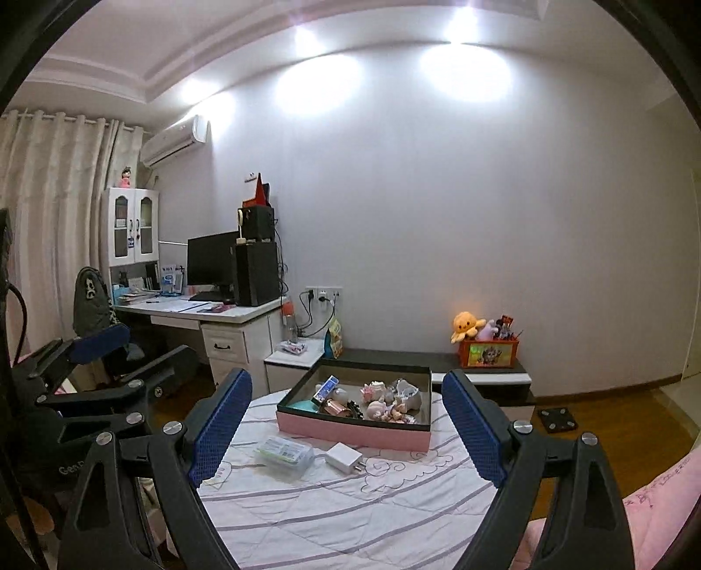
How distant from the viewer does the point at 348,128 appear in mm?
1443

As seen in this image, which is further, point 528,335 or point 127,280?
point 127,280

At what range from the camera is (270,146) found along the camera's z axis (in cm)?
160.1

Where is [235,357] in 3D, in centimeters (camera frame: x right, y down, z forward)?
(-56.7, 29.3, 130.2)

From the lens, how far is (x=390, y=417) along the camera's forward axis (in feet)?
1.492

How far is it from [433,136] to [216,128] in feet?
5.510

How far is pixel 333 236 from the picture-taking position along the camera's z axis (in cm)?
159.3

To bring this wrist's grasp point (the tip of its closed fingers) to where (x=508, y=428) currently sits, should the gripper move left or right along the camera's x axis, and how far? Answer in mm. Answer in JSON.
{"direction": "right", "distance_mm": 53}

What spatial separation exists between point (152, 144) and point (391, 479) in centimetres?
292.6

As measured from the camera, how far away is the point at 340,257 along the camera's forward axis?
5.258ft

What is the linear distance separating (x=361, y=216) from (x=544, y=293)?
120.4 centimetres

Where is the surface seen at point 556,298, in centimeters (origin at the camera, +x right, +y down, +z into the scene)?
(128.3, -1.3, 127.0)

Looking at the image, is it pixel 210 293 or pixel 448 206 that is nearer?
pixel 448 206

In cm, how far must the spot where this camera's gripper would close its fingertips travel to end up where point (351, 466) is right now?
31.0

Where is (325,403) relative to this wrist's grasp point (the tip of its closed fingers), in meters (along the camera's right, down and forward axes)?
(-0.037, 0.157, 0.354)

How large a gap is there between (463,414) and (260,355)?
1435mm

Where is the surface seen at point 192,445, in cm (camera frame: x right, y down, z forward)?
(-4.6, 4.4, 6.4)

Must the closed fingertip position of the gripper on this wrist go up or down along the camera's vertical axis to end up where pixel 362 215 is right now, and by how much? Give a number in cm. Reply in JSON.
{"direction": "up", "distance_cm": 53.1}

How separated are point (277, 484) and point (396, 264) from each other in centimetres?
134.8

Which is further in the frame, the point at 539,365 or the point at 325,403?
the point at 539,365

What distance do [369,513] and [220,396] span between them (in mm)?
313

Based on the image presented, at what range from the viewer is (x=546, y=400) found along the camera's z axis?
1.364m

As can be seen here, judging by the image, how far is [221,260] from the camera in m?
1.665

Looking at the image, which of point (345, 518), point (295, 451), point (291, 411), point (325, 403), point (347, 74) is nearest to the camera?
point (345, 518)

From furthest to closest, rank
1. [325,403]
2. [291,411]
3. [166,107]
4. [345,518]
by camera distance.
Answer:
1. [166,107]
2. [325,403]
3. [291,411]
4. [345,518]

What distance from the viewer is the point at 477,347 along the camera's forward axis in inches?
50.18

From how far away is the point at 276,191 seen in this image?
1.645 m
